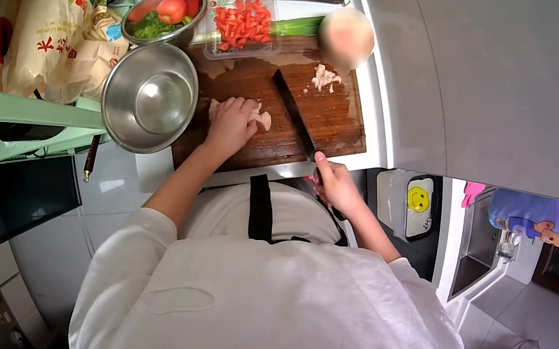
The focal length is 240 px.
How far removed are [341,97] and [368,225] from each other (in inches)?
11.76

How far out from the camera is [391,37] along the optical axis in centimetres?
48.9

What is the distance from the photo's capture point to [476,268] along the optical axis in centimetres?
91.4

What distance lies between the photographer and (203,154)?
390 millimetres

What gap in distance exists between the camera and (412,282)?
0.32 meters

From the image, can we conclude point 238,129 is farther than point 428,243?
No

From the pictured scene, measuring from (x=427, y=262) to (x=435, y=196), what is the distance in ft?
0.82

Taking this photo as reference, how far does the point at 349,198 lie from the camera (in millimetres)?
392

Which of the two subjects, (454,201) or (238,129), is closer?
(238,129)

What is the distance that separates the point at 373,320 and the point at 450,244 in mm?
732

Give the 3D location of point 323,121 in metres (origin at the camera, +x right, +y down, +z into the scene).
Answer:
(0.098, -0.117, 0.519)

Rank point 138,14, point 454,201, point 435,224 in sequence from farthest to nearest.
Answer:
point 435,224
point 454,201
point 138,14

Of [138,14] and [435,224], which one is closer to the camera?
[138,14]

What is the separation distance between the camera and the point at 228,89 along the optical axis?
479 mm

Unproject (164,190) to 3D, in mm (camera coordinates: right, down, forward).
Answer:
(-182, 27, 350)

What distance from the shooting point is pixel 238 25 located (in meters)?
0.44

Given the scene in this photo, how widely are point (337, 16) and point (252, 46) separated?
23.2 cm

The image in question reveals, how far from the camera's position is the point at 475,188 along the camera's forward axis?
624mm

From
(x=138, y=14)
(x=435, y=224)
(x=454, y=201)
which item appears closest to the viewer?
(x=138, y=14)

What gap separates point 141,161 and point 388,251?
534mm

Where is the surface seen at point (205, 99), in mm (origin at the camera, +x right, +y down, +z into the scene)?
(-157, -158, 475)

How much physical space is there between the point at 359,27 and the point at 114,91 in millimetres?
567

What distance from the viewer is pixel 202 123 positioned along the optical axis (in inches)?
18.82
